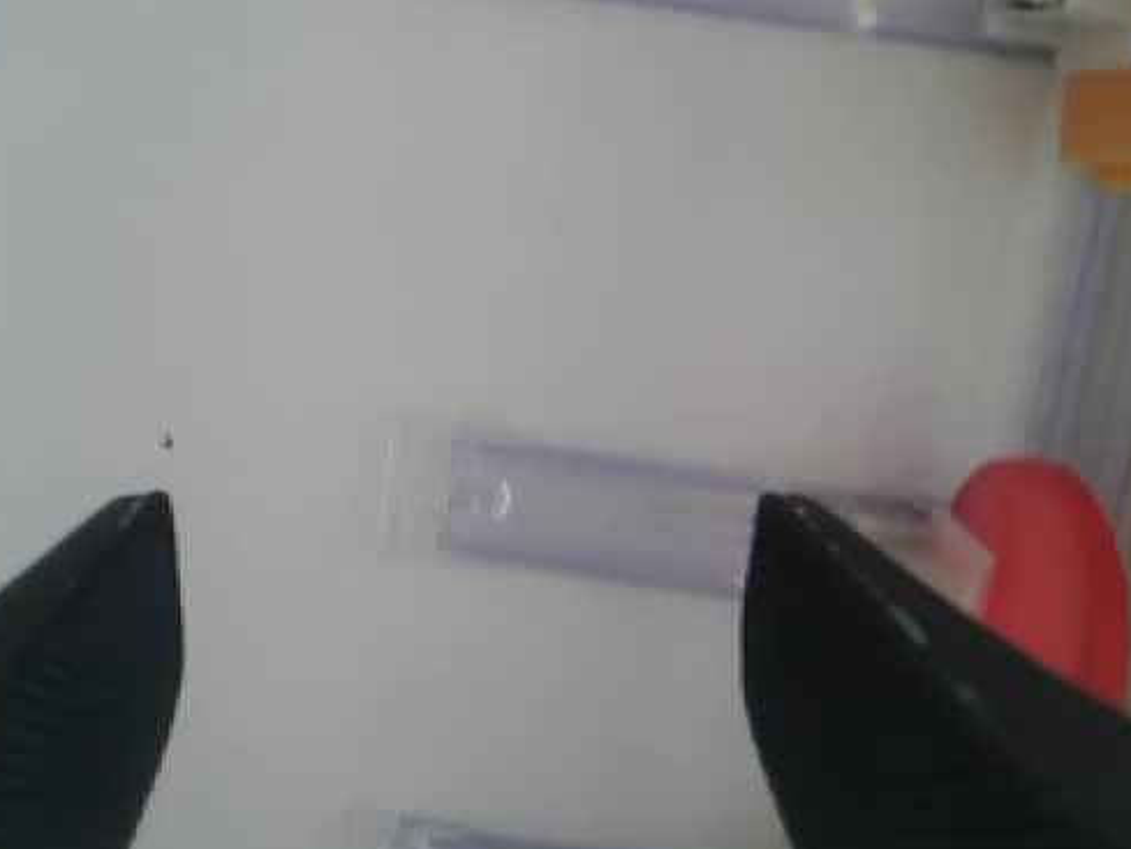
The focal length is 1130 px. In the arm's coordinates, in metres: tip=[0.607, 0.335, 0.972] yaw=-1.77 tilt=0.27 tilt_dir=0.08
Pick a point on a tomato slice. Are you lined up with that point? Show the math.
Tomato slice: pixel (1051, 572)
Going straight down, the gripper lands at: (505, 304)
Offset right in the image: about 0.116 m
Offset up in the image: about -0.048 m
Image right, in the arm's axes = (cos(yaw), sin(yaw)) = (cos(-1.77), sin(-1.77)) = (-0.198, -0.980)
Image up, in the arm's axes = (-sin(yaw), cos(yaw)) = (0.980, -0.198)
Move = offset right * image right + offset up * image up = 0.116 * (-0.198, -0.980) + (-0.048) * (0.980, -0.198) = (-0.070, -0.104) m
Goal = tip + move = (0.607, 0.335) + (-0.070, -0.104) = (0.537, 0.231) m
Distance to move = sqrt((-0.070)^2 + (-0.104)^2) = 0.125 m
Lined up (within 0.02 m)? 0.125 >= 0.02, so no
